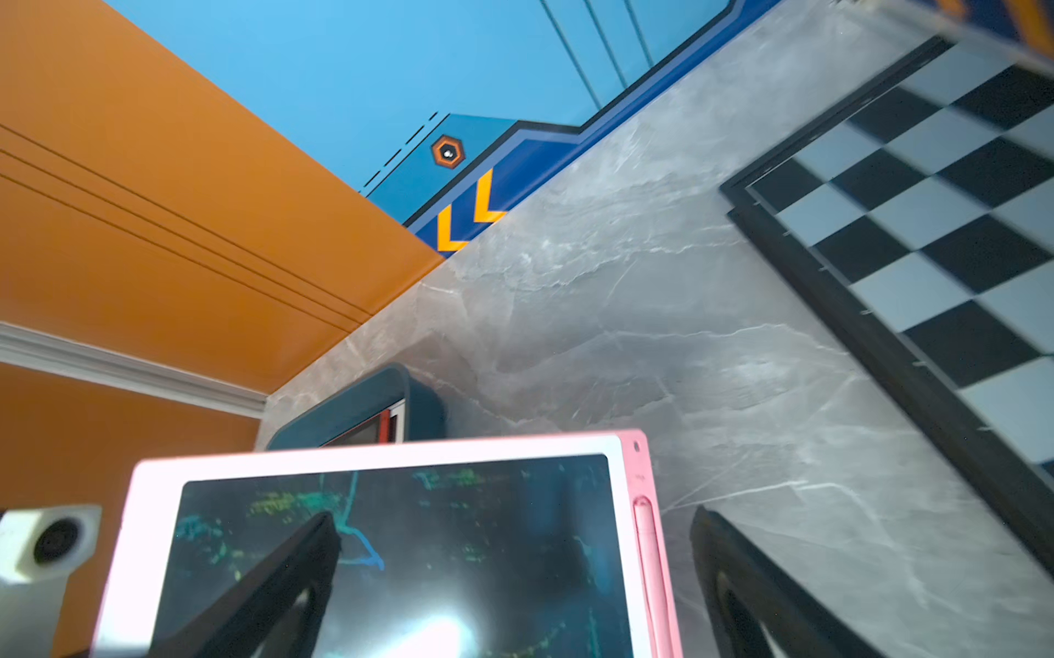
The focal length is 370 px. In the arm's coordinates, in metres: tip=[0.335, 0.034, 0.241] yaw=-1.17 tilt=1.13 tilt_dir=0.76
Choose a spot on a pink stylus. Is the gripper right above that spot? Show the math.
Pink stylus: pixel (642, 505)
Where the gripper would land: (718, 552)
Gap right in the picture: about -0.010 m
Gap up in the picture: about 0.017 m
Picture right, in the arm's axes = (cos(yaw), sin(yaw)) = (cos(-1.17), sin(-1.17)) = (0.390, -0.921)
Picture up, in the arm's axes = (-sin(yaw), cos(yaw)) = (0.921, 0.390)
Move = gap right * picture right + gap up * picture up = -0.010 * (0.390, -0.921) + 0.017 * (0.921, 0.390) = (0.012, 0.016) m
Target = tip + move = (0.335, 0.034) + (0.012, 0.016) = (0.347, 0.050) m
Distance to move = sqrt(0.012^2 + 0.016^2) = 0.02000 m
Lined up (within 0.02 m)? 0.02000 >= 0.02, so no
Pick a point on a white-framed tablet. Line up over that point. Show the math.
White-framed tablet: pixel (488, 535)
Where the gripper would land: (718, 552)
Gap right in the picture: about -0.076 m
Gap up in the picture: about 0.004 m
Picture right, in the arm's axes = (cos(yaw), sin(yaw)) = (cos(-1.17), sin(-1.17)) = (0.390, -0.921)
Picture up, in the arm's axes = (-sin(yaw), cos(yaw)) = (0.921, 0.390)
Move = gap right * picture right + gap up * picture up = -0.076 * (0.390, -0.921) + 0.004 * (0.921, 0.390) = (-0.026, 0.072) m
Target = tip + move = (0.335, 0.034) + (-0.026, 0.072) = (0.309, 0.106) m
Distance to move = sqrt((-0.026)^2 + 0.072^2) = 0.077 m
Lined up to begin with (within 0.02 m)? 0.077 >= 0.02, so no
